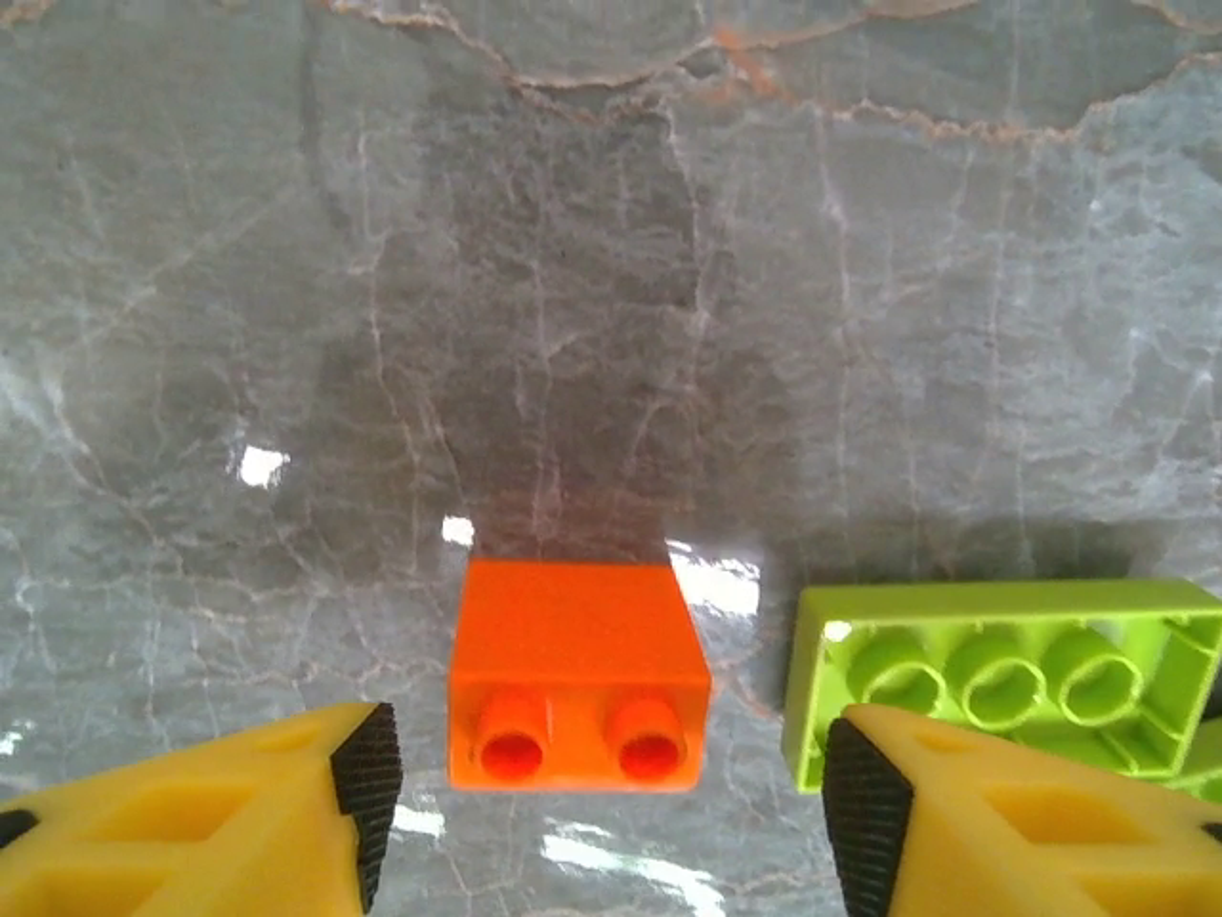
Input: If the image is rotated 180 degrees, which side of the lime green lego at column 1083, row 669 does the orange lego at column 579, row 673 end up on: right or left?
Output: Right.
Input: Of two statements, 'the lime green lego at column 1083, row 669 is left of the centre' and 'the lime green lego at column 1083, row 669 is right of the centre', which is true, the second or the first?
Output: The second.
